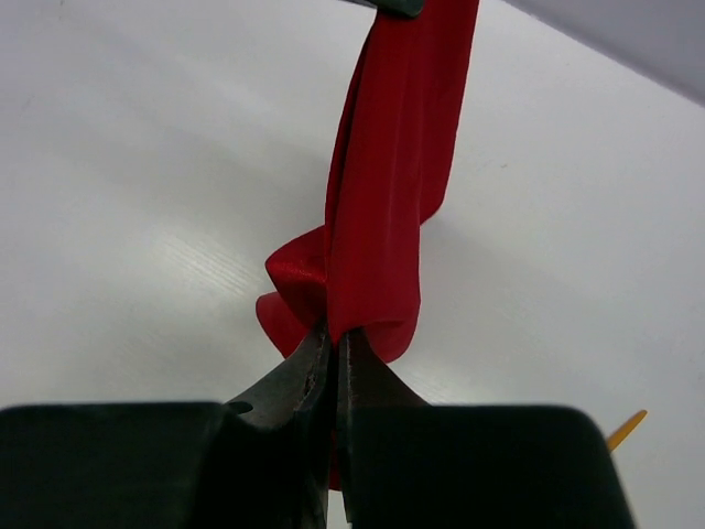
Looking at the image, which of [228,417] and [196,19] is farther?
[196,19]

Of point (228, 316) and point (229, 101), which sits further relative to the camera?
point (229, 101)

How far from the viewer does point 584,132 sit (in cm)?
45.5

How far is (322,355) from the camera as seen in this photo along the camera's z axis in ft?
0.341

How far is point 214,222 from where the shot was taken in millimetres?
405

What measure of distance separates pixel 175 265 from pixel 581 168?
0.409 meters

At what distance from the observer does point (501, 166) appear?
43.9 centimetres

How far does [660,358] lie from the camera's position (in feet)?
1.287

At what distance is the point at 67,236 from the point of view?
1.286ft

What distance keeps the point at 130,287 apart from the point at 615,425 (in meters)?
0.440

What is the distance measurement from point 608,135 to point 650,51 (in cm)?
10.6

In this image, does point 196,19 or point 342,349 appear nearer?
point 342,349

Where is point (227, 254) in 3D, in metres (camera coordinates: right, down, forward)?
(-0.116, -0.012, 0.396)

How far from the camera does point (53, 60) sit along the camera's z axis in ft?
1.463

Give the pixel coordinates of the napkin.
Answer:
[391,198]

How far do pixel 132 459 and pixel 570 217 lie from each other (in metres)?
0.461

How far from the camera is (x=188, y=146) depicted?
1.400ft

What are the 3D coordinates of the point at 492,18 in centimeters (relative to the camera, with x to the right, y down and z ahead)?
(15.7, -28.4, 49.1)
